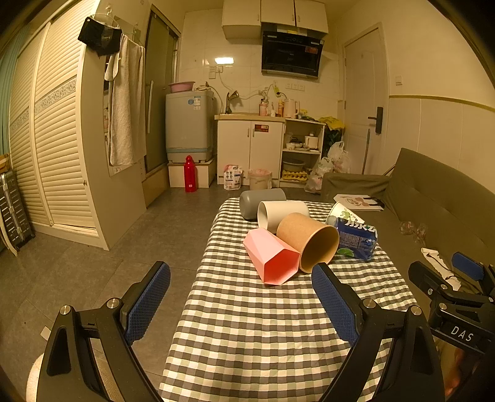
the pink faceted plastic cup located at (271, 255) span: 98 millimeters
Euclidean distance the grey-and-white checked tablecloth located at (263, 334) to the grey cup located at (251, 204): 289 millimeters
